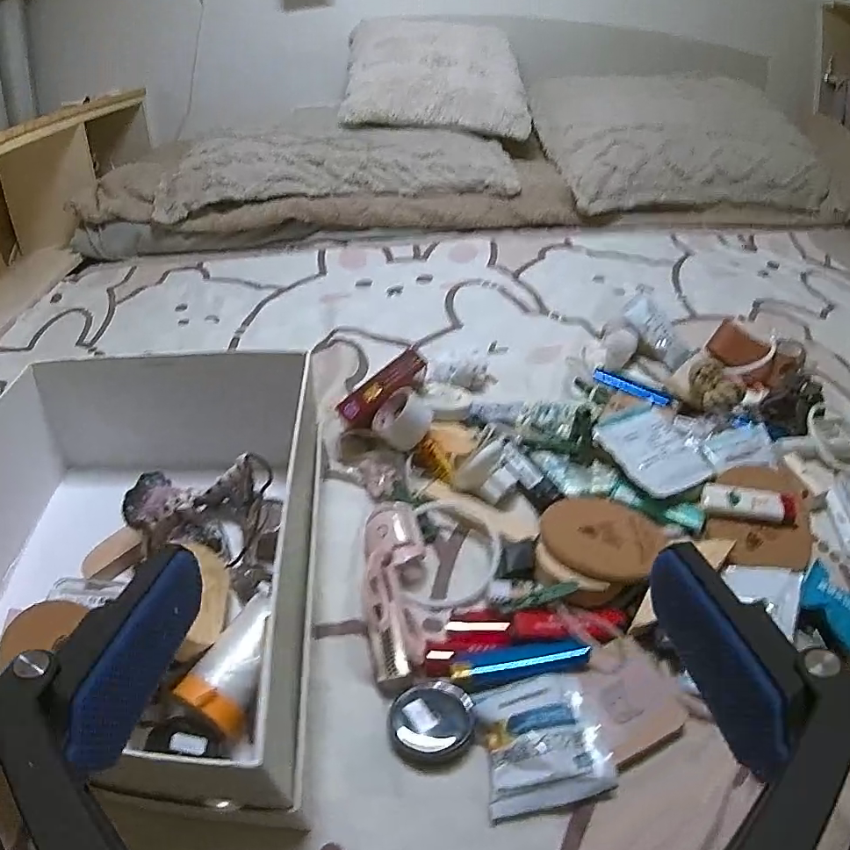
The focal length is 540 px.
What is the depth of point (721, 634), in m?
0.075
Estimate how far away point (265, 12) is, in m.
1.015
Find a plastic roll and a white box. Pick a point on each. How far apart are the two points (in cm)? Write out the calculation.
Plastic roll: pixel (405, 420), depth ≈ 42.9 cm
White box: pixel (33, 487), depth ≈ 37.7 cm
Gap across the image ≈ 33.0 cm
Depth gap = 42.9 − 37.7 = 5.2 cm
Total distance = √(gap across the image² + depth gap²) = √(33.0² + 5.2²) = 33.4 cm
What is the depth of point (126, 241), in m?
0.857
